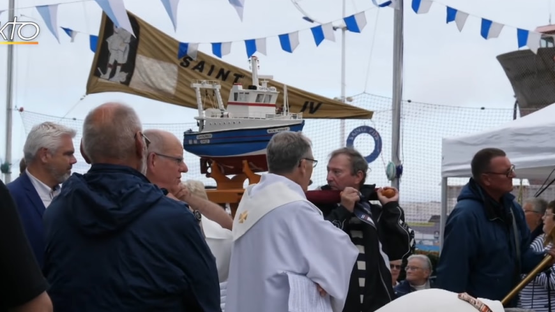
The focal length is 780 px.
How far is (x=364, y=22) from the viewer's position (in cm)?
1032

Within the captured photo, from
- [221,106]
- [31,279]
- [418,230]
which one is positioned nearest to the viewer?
[31,279]

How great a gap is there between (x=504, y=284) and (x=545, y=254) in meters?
0.30

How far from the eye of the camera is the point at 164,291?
2.56m

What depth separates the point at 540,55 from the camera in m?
19.6

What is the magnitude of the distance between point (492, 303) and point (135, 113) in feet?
4.62

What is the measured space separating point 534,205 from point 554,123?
1.29 m

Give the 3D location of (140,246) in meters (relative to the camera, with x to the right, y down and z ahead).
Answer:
(-0.45, 0.30, 2.56)

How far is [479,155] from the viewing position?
4.85 m

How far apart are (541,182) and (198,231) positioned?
1373 centimetres

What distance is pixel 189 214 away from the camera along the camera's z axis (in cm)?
264

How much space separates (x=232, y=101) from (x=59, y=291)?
7.68 metres

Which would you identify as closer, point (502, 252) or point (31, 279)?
point (31, 279)

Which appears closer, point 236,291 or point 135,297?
point 135,297

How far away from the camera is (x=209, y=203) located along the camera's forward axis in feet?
14.5

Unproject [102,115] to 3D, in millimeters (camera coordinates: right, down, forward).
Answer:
(-611, -143, 2720)

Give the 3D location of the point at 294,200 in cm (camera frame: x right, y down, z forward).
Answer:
(8, 21, 367)

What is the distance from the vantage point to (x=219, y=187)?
24.2ft

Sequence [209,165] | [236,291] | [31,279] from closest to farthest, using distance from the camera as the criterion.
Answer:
1. [31,279]
2. [236,291]
3. [209,165]

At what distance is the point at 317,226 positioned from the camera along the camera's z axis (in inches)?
141

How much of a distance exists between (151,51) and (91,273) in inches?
374

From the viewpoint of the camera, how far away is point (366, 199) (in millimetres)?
4358

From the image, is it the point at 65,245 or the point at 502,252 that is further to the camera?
the point at 502,252
